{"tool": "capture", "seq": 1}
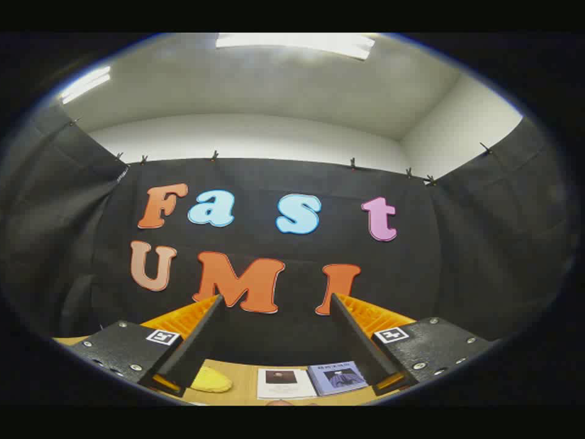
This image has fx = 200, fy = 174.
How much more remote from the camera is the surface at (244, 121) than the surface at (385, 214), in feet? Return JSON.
{"estimate_ft": 3.9}

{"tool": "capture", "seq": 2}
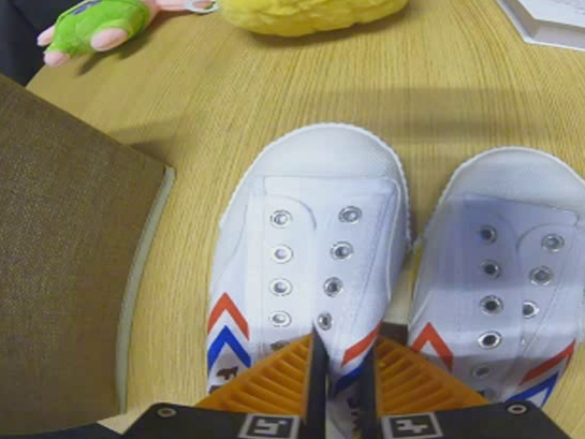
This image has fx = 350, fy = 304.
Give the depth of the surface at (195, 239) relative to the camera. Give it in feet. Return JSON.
{"estimate_ft": 0.7}

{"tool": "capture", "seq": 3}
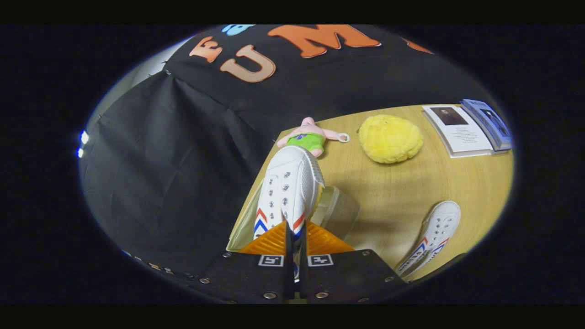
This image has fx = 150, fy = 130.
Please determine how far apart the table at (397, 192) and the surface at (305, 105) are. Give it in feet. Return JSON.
{"estimate_ft": 2.0}

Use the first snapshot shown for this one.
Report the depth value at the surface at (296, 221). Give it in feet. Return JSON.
{"estimate_ft": 2.5}

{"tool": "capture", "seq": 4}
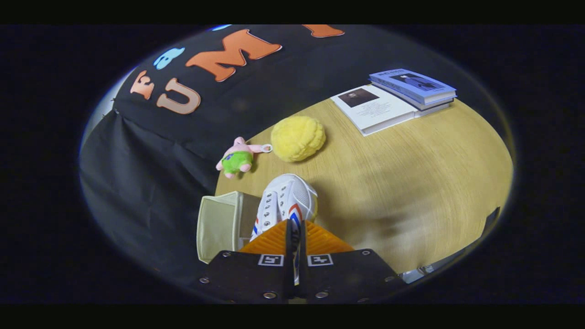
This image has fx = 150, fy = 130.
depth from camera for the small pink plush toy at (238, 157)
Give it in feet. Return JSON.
{"estimate_ft": 1.7}

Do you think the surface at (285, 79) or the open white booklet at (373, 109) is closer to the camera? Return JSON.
{"estimate": "open white booklet at (373, 109)"}

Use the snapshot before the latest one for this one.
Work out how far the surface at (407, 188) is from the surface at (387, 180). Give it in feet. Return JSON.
{"estimate_ft": 0.2}

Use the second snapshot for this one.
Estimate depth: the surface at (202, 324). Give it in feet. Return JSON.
{"estimate_ft": 0.7}

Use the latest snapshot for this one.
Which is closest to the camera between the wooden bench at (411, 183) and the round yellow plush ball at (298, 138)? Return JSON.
{"estimate": "wooden bench"}

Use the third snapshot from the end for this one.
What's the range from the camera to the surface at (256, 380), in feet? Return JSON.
{"estimate_ft": 0.3}

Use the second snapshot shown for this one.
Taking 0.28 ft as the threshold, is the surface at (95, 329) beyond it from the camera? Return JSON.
{"estimate": true}

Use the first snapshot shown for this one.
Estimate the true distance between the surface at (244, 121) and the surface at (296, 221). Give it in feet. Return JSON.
{"estimate_ft": 6.3}

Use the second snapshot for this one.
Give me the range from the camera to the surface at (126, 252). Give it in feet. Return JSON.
{"estimate_ft": 0.6}

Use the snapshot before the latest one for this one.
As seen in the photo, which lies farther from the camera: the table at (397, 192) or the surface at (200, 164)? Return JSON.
{"estimate": "surface at (200, 164)"}

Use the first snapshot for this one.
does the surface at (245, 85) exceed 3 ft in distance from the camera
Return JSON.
{"estimate": true}

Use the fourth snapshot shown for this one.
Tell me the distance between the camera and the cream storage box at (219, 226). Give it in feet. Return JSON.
{"estimate_ft": 1.2}

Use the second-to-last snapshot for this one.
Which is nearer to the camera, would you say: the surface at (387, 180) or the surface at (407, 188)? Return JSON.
{"estimate": "surface at (407, 188)"}

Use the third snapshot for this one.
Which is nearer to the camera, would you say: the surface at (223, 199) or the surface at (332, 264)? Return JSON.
{"estimate": "surface at (332, 264)"}

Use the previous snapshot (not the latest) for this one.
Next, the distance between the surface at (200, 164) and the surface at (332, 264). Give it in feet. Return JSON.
{"estimate_ft": 3.1}

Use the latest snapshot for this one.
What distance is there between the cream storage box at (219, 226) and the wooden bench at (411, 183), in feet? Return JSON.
{"estimate_ft": 1.6}

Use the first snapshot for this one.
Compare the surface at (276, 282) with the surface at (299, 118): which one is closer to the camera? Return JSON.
{"estimate": "surface at (276, 282)"}

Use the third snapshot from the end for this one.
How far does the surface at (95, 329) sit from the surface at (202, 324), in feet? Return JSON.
{"estimate_ft": 0.2}

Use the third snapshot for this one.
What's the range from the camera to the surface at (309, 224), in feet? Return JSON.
{"estimate_ft": 0.4}

